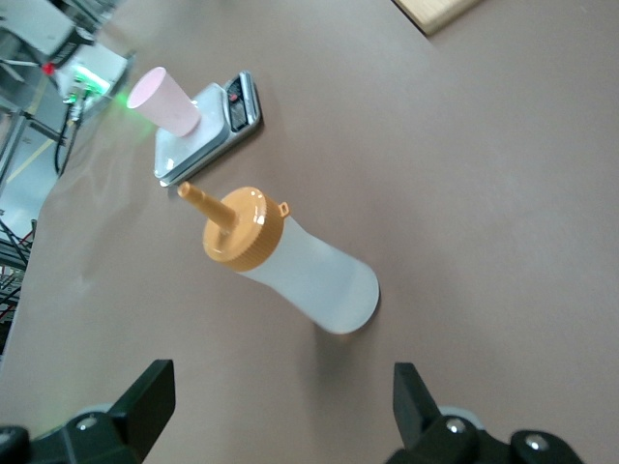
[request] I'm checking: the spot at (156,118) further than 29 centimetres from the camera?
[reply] yes
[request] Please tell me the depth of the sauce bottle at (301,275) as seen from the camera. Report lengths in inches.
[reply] 10.0 inches
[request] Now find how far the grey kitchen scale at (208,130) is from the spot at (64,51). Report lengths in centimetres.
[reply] 77.0 centimetres
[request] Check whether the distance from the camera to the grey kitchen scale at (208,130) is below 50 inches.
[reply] yes
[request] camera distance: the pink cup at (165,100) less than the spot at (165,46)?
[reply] yes
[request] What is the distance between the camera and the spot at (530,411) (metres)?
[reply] 0.240 metres
